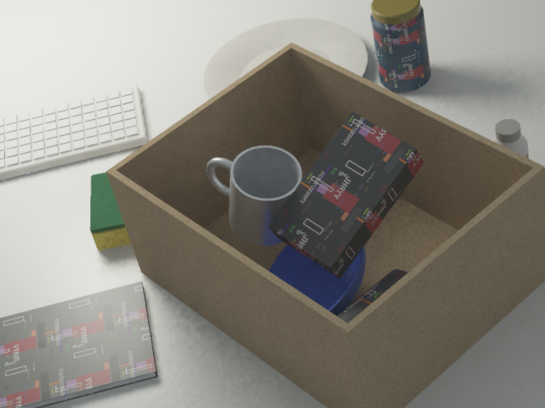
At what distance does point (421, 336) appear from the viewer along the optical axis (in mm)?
1385

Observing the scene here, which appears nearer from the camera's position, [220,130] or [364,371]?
[364,371]

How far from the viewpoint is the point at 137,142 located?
6.006 ft

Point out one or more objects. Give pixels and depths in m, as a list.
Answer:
- box (347, 194): 1.472 m

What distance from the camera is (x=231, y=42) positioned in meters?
1.955

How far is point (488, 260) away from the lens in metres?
1.415

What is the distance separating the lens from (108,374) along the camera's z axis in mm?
1520

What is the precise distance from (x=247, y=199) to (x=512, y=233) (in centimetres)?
29.6

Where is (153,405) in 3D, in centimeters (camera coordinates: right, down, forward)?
(-13.4, 22.7, 148.7)

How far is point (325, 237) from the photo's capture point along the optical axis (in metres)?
1.461

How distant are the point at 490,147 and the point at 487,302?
170 mm

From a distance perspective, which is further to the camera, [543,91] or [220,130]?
[543,91]

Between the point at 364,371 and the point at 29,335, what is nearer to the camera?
the point at 364,371

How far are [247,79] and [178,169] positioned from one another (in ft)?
0.459

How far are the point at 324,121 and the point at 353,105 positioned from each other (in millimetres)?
87

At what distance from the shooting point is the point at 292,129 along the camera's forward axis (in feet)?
5.645

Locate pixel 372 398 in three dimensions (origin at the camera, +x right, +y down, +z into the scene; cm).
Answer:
(10.4, 20.2, 137.1)

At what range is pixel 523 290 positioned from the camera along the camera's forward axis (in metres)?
1.495
